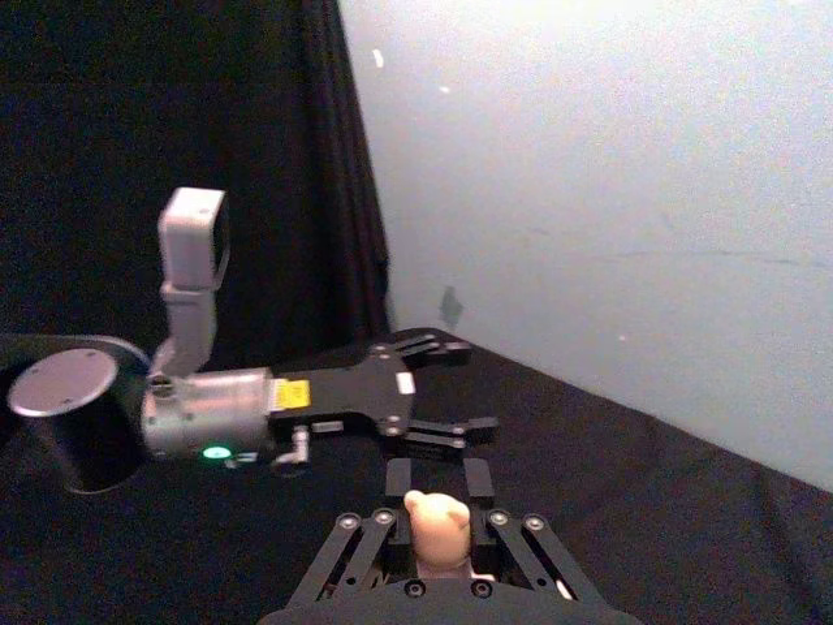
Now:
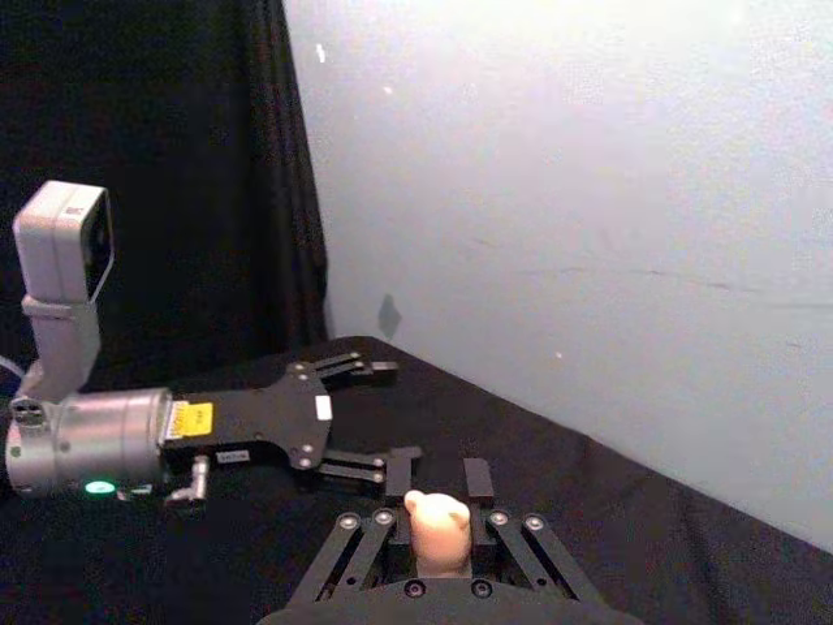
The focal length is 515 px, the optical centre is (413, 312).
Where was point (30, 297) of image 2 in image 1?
[170, 285]
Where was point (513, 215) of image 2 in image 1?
[572, 203]
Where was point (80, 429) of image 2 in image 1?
[201, 401]
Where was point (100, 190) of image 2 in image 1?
[221, 194]
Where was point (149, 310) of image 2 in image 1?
[226, 308]
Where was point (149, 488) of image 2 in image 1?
[253, 457]
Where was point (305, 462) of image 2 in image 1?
[392, 430]
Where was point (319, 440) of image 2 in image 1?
[404, 411]
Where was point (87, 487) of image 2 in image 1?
[206, 453]
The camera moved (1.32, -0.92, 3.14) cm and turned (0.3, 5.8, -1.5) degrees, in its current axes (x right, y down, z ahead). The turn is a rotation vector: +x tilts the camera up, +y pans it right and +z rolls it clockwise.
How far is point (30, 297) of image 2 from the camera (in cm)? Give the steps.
In image 1: (170, 285)
Lens distortion: small
Corrected for the turn = (170, 285) rotated by (-0.3, -5.8, 1.5) degrees = (104, 279)
Disparity in x = 104 - 30 = 74 px
Pixels from centre = 104 - 413 = -309 px
Depth = (focal length * move right - pixels from centre * move ahead) / disparity = (515 * 1.32 - (-309) * 3.14) / 74 = (679.8 - (-970.26)) / 74 = 1650.06 / 74 = 22.3 cm
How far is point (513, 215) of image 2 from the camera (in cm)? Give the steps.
In image 1: (572, 203)
Lens distortion: small
Corrected for the turn = (572, 203) rotated by (-0.3, -5.8, 1.5) degrees = (519, 212)
Disparity in x = 519 - 513 = 6 px, too small to triangulate
Estimated depth ≈ 54.6 cm
